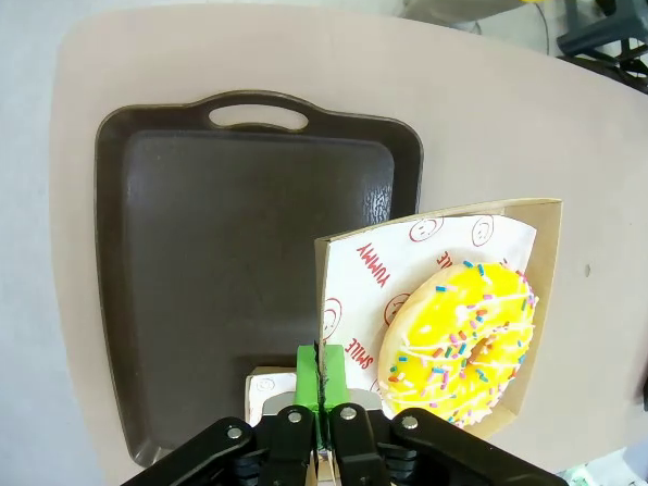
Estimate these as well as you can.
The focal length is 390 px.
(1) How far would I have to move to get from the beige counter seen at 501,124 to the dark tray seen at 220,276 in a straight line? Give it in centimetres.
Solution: I get 31.4 cm.
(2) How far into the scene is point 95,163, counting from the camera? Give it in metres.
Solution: Estimated at 0.300 m.
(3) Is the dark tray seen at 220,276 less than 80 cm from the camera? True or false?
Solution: True
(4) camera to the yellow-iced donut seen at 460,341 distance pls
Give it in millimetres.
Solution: Its depth is about 155 mm.
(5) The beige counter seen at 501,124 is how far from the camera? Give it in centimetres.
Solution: About 35.8 cm from the camera.
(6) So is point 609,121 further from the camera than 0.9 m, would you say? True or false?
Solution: False
